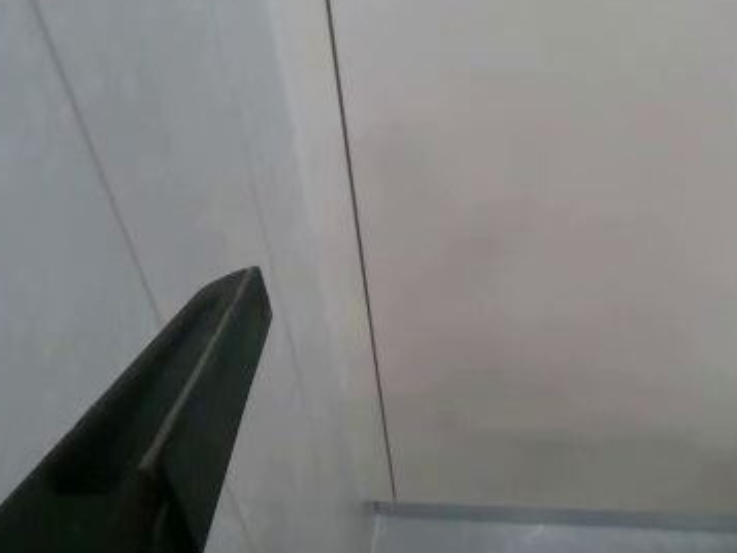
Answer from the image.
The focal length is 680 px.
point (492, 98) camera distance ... 40.7cm
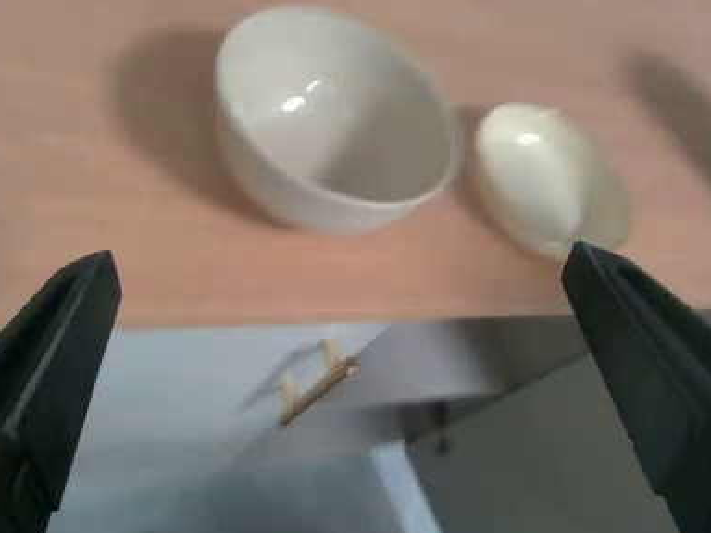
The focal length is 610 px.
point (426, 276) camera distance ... 32.8cm
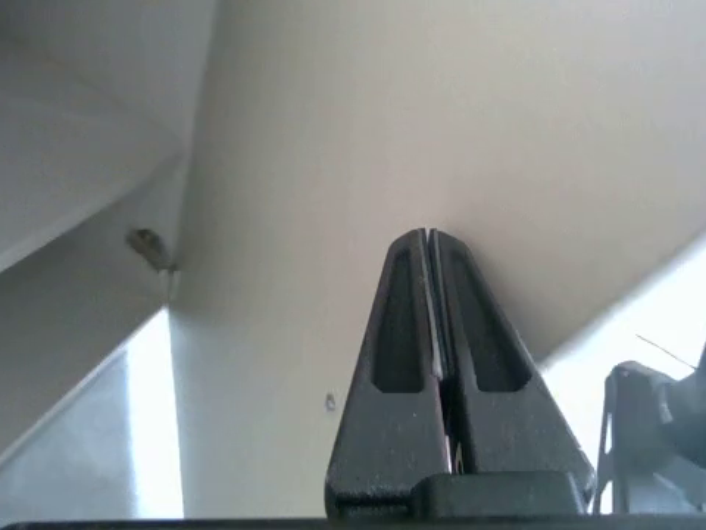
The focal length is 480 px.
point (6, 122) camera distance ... 40.9cm
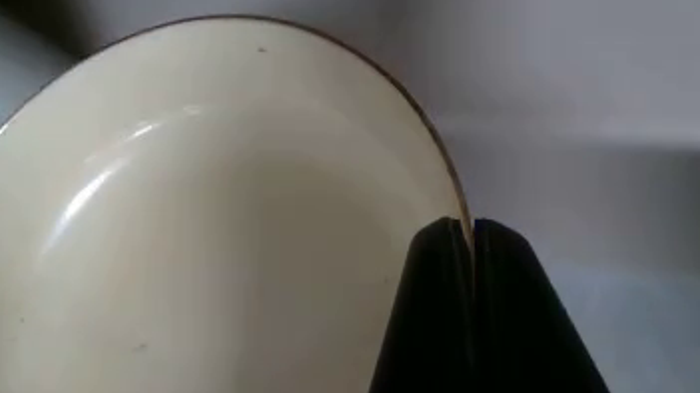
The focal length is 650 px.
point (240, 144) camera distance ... 16.4cm
